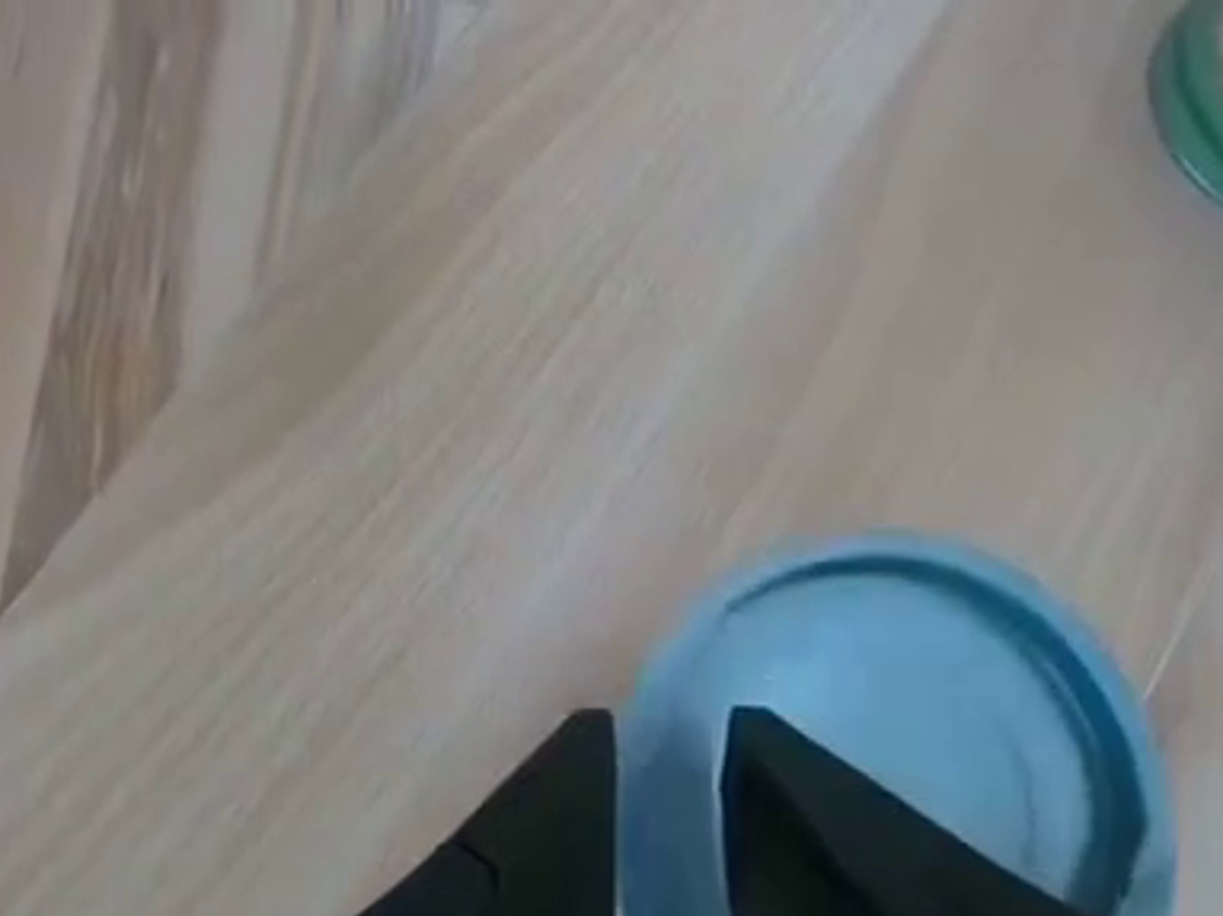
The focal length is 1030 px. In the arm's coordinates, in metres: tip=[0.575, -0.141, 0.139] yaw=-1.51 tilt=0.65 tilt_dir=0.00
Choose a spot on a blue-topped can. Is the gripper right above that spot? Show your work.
Blue-topped can: pixel (940, 751)
Where the gripper would land: (675, 754)
Error right in the picture: about 0.029 m
Error up in the picture: about 0.001 m
Picture right, in the arm's axes = (cos(yaw), sin(yaw)) = (cos(-1.51), sin(-1.51)) = (0.061, -0.998)
Picture up, in the arm's axes = (-sin(yaw), cos(yaw)) = (0.998, 0.061)
Move = error right * picture right + error up * picture up = 0.029 * (0.061, -0.998) + 0.001 * (0.998, 0.061) = (0.003, -0.029) m
New position = tip + move = (0.575, -0.141) + (0.003, -0.029) = (0.578, -0.170) m
Distance to move = sqrt(0.003^2 + (-0.029)^2) = 0.029 m
Lined up (within 0.02 m)? 0.029 >= 0.02, so no
